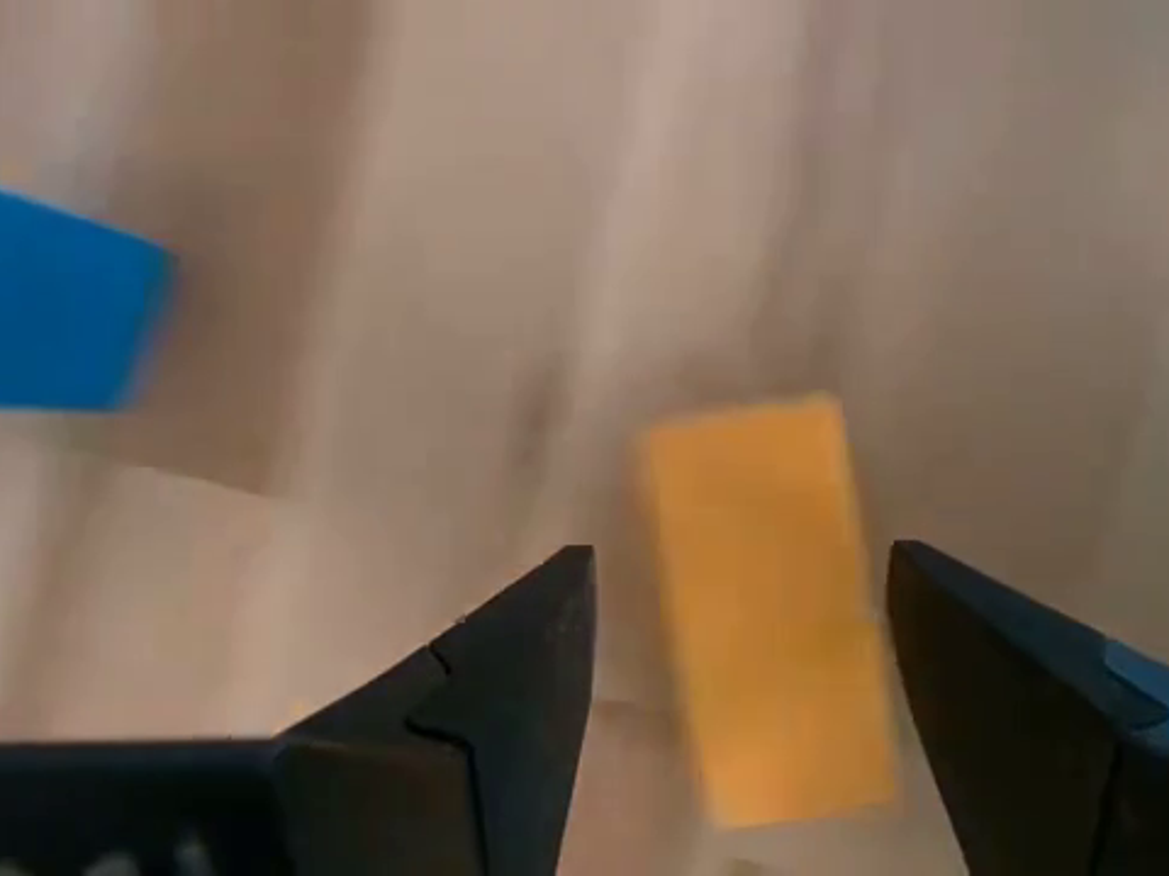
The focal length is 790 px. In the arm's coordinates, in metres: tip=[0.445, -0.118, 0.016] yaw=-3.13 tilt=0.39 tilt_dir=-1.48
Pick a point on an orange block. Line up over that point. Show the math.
Orange block: at (770, 611)
Where the gripper would land: (745, 569)
Error right in the image: about 0.004 m
Error up in the image: about -0.006 m
Image right, in the arm's axes = (cos(yaw), sin(yaw)) = (cos(-3.13), sin(-3.13)) = (-1.000, -0.012)
Image up, in the arm's axes = (-sin(yaw), cos(yaw)) = (0.012, -1.000)
Move = error right * image right + error up * image up = 0.004 * (-1.000, -0.012) + (-0.006) * (0.012, -1.000) = (-0.004, 0.006) m
Goal = tip + move = (0.445, -0.118) + (-0.004, 0.006) = (0.441, -0.112) m
Length of the move = sqrt((-0.004)^2 + 0.006^2) = 0.007 m
Already lined up (within 0.02 m)? 0.007 < 0.02, so yes
